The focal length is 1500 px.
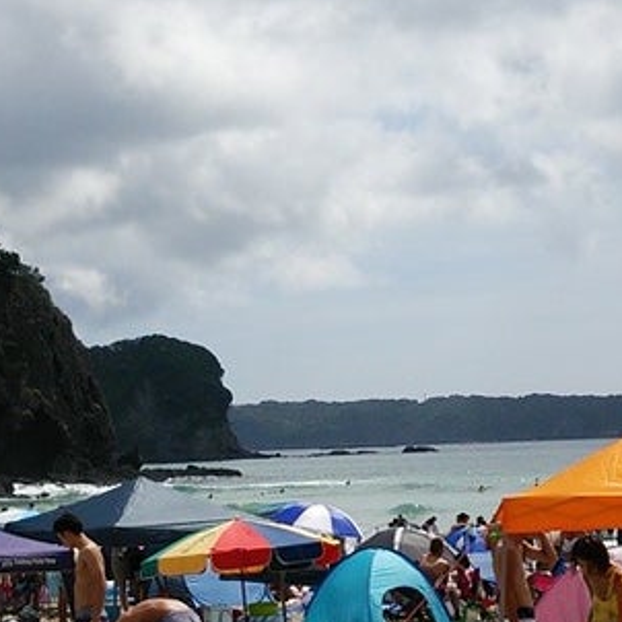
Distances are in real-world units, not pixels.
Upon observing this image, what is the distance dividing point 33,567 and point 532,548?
18.0 ft

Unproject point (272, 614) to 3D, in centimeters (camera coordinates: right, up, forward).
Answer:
(-51, -411, 2022)

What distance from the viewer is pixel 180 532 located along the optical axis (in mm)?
16432

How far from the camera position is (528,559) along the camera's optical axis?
16.3 metres

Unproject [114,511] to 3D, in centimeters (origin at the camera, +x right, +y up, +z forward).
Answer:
(-218, -222, 1651)

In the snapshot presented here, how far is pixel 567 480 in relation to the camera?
8978mm

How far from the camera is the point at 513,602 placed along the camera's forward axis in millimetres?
10244

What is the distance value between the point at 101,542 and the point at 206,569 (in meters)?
1.27

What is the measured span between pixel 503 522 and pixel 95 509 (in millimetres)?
8645

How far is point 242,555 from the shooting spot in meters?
16.6

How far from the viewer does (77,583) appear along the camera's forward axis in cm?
1125

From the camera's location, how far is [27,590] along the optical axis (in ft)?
71.7

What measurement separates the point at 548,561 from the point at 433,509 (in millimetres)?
56420

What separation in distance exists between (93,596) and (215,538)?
5.37 meters

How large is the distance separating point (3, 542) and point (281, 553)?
5193 mm

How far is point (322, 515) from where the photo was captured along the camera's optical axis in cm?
2423

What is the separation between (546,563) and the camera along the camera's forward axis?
17.5 metres

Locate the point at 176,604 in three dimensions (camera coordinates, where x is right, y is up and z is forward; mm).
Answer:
(-812, -1767, 8975)
